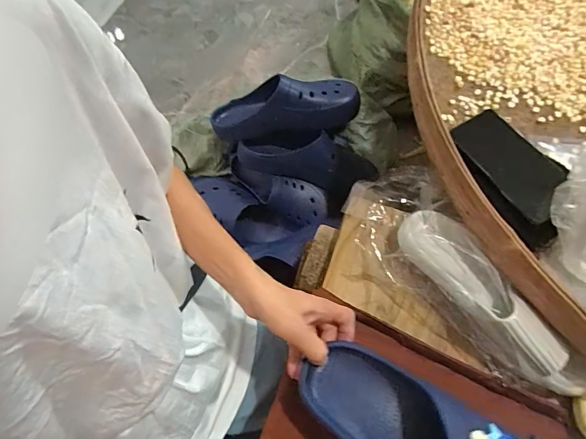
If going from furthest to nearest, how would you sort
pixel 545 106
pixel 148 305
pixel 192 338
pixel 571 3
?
pixel 571 3 → pixel 545 106 → pixel 192 338 → pixel 148 305

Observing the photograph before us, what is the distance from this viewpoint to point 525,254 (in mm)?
408

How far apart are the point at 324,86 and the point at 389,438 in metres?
0.643

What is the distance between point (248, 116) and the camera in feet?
2.722

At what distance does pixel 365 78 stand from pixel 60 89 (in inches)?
54.17

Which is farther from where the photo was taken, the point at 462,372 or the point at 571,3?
the point at 571,3

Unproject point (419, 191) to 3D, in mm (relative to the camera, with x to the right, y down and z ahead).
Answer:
(192, -43, 595)

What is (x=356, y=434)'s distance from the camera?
36.9 cm

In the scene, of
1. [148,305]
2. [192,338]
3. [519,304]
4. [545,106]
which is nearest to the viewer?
[148,305]

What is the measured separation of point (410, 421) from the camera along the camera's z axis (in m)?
0.403

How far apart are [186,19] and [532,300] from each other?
196.6 cm

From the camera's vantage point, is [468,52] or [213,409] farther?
[468,52]

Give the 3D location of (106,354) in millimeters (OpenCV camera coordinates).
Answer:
(-133, 96, 285)

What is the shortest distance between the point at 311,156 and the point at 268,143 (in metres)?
0.096

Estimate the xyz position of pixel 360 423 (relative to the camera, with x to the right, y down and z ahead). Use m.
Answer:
(0.064, 0.195, 0.376)

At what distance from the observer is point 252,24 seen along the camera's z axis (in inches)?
74.83

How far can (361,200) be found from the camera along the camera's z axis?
0.566m

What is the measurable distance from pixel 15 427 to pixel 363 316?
0.362 meters

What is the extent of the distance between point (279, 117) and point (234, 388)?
20.53 inches

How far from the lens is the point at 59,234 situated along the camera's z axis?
0.234m

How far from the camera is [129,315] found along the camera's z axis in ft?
1.006

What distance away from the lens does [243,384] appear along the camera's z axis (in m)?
0.558

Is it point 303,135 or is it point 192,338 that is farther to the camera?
point 303,135
